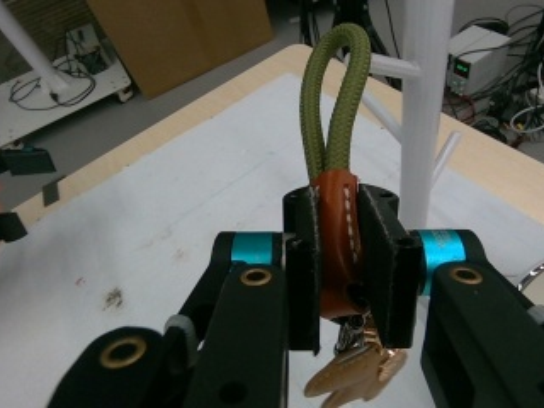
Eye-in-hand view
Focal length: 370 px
Q1. What's the depth of the side peg @ column 390, row 67 in this frame? [meters] Round it.
A1. The estimated depth of the side peg @ column 390, row 67 from the camera is 0.16 metres.

Q2. What is the depth value of the keychain @ column 335, row 230? [meters] Round it.
A2. As far as I can tell, the keychain @ column 335, row 230 is 0.09 metres from the camera.

Q3. does the camera sit more than 2 metres from the spot at pixel column 543, row 119
A3. No.

Q4. Taking depth into account, what's the distance between the keychain @ column 335, row 230 and the side peg @ column 390, row 67? [meters] Round it.
A4. The actual distance between the keychain @ column 335, row 230 and the side peg @ column 390, row 67 is close to 0.10 metres.

Q5. I need the actual distance from the spot at pixel column 522, row 288 to the spot at pixel column 526, row 245, not the on-screen one. [meters] Round it.
A5. Measured in 3D, the distance from the spot at pixel column 522, row 288 to the spot at pixel column 526, row 245 is 0.12 metres.

Q6. Which of these two is further from the camera: the spot at pixel column 526, row 245, the spot at pixel column 522, row 288?
A6. Of the two, the spot at pixel column 526, row 245 and the spot at pixel column 522, row 288, the farther is the spot at pixel column 526, row 245.

Q7. Given the spot at pixel column 328, row 344 and the spot at pixel column 517, row 82, return the one farther from the camera.
A7. Checking the spot at pixel column 328, row 344 against the spot at pixel column 517, row 82, the farther from the camera turns out to be the spot at pixel column 517, row 82.

Q8. Does the spot at pixel column 184, row 192 appear deeper in the image than the spot at pixel column 371, row 101?
A8. Yes.

